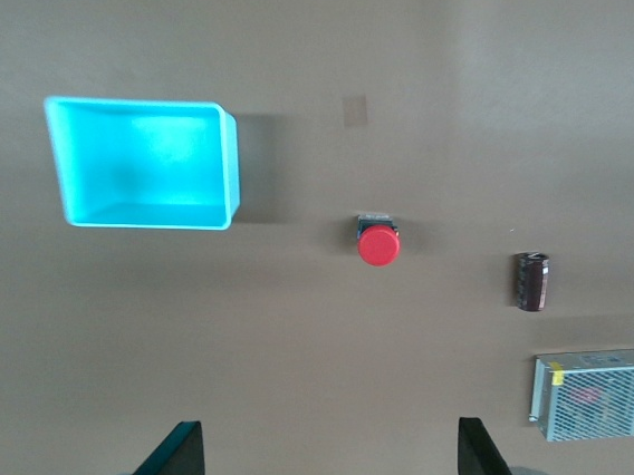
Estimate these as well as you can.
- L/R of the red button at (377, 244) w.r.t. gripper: Right.
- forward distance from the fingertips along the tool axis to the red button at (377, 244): 25.5 cm.
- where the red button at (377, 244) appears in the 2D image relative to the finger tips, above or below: Above.
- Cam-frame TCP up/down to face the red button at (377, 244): Up.
